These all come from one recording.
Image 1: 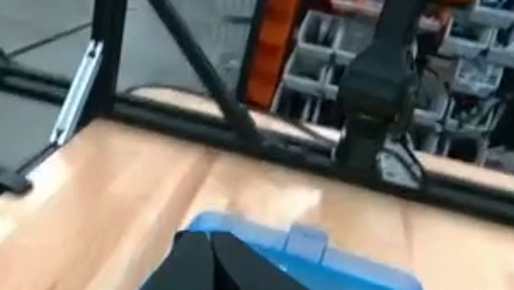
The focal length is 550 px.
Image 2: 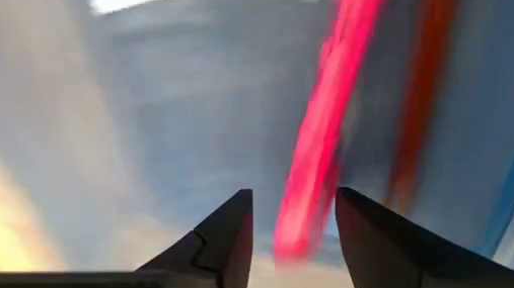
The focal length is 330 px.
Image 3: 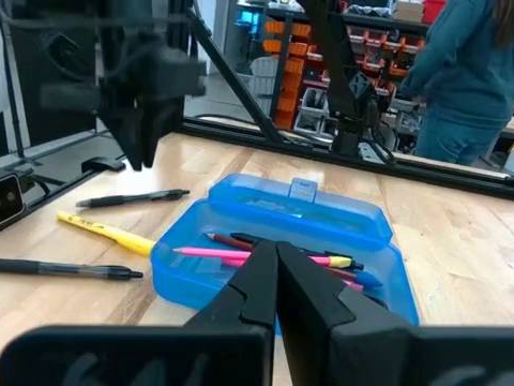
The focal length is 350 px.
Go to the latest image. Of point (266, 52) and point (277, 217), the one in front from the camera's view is point (277, 217).
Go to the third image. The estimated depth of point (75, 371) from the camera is 3 cm.
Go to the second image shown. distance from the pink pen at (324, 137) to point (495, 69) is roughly 5 cm
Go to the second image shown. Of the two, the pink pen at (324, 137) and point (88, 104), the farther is point (88, 104).
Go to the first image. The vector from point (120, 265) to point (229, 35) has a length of 237 cm.
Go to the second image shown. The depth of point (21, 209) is 25 cm.
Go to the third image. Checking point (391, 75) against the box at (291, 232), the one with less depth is the box at (291, 232).
